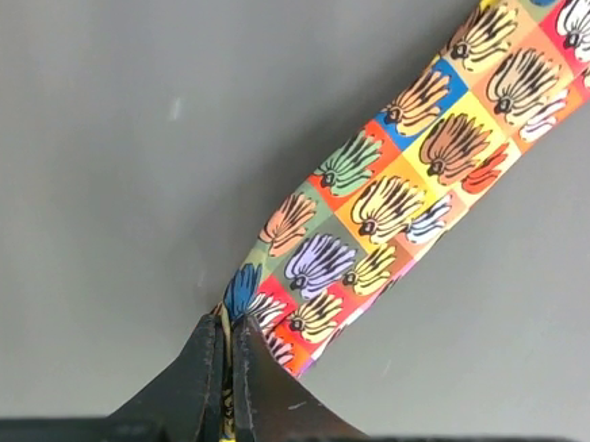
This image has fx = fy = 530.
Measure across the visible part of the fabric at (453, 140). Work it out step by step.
Real span ≈ 3.6 cm
Endpoints: (402, 92), (495, 181)
Span in pixels = √((495 − 402)² + (181 − 92)²) = 129 px
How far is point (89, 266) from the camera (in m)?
0.165
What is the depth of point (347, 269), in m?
0.145
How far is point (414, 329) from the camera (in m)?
0.180
